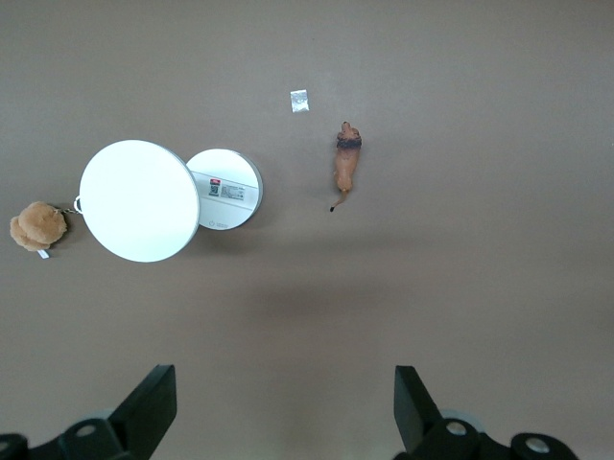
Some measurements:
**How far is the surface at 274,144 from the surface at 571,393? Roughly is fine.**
roughly 640 millimetres

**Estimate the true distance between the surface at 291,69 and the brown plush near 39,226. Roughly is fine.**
roughly 436 millimetres

